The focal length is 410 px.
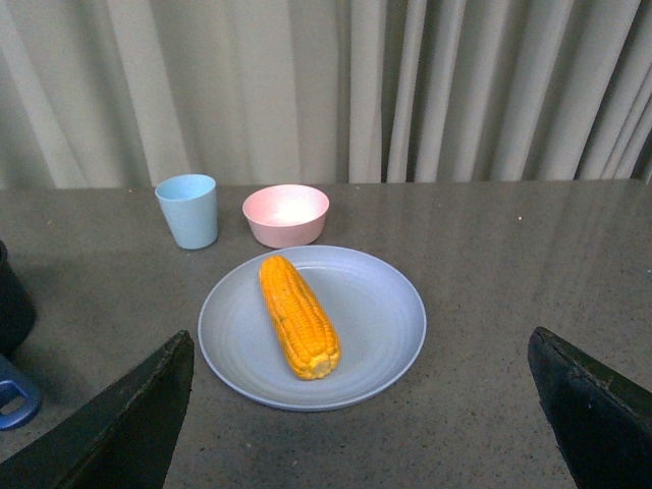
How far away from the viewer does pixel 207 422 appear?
0.333m

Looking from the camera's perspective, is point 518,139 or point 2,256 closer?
point 2,256

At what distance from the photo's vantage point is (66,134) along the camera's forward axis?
656 millimetres

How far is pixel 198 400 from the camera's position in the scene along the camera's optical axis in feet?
1.150

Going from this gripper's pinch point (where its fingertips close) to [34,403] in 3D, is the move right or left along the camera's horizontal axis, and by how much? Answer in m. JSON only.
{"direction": "left", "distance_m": 0.194}

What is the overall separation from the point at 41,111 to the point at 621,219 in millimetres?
924

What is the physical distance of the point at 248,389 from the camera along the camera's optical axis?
34.5 cm

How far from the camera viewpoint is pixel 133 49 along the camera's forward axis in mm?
580

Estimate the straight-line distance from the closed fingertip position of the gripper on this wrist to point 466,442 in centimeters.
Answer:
27.3

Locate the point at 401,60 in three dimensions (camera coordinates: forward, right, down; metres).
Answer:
(0.605, 0.113, -0.283)

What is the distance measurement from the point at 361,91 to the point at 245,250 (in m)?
0.304

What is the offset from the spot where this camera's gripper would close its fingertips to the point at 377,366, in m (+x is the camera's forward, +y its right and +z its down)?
(0.272, 0.039, 0.085)

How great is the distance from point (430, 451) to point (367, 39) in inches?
20.85

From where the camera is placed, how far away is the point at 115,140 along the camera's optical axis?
690 mm

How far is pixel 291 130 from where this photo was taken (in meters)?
0.655

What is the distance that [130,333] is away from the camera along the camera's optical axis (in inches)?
16.50

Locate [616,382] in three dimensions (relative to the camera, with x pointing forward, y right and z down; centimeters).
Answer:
(7.7, 5.6, 2.6)

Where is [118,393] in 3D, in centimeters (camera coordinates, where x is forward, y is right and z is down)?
(7.5, -3.9, 2.7)

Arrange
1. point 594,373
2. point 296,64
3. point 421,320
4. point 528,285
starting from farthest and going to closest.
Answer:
point 296,64 > point 528,285 > point 421,320 > point 594,373

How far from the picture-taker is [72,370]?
38.0cm

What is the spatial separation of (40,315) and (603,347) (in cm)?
59.4

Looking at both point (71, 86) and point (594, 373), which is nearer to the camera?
point (594, 373)

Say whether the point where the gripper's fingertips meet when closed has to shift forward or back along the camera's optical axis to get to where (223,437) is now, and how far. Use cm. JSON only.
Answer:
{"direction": "forward", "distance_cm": 22.2}

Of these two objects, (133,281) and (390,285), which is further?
(133,281)

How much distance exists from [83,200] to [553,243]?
74.1cm

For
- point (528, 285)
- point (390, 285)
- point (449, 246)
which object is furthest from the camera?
point (449, 246)

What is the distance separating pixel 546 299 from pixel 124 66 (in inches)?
25.83
